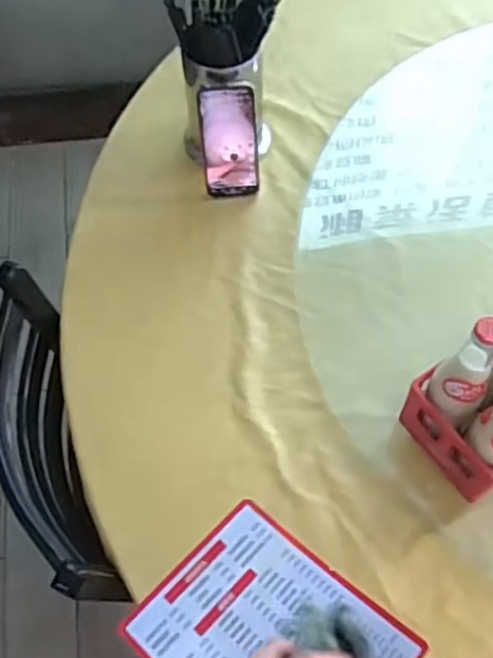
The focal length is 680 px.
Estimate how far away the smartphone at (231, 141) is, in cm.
91.2
